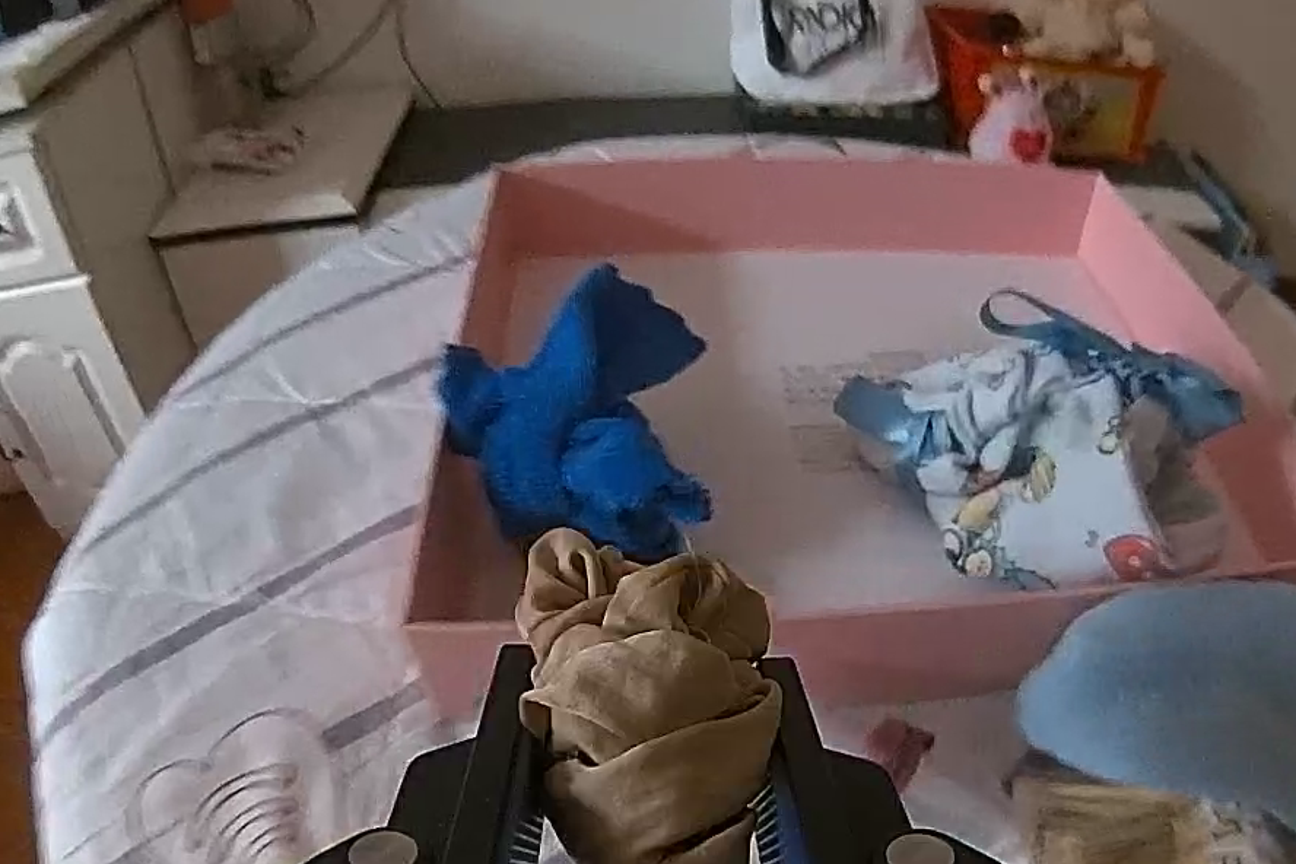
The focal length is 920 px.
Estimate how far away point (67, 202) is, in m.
0.940
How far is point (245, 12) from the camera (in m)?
1.278
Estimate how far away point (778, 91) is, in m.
1.293
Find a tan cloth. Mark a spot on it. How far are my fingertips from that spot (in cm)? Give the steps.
Where the fingertips would meet: pixel (641, 688), depth ~ 13.1 cm
Tan cloth: pixel (656, 711), depth ~ 10.1 cm
Ahead = object depth - fingertip depth = 10.1 - 13.1 = -3.0 cm
Right of the fingertips ~ 0.2 cm
Down from the fingertips ~ -0.5 cm
Straight-line distance = sqrt(ahead**2 + right**2 + down**2) = sqrt((-3.0)**2 + 0.2**2 + (-0.5)**2) = 3.0 cm
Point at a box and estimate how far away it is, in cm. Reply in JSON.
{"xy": [810, 270], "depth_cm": 41.5}
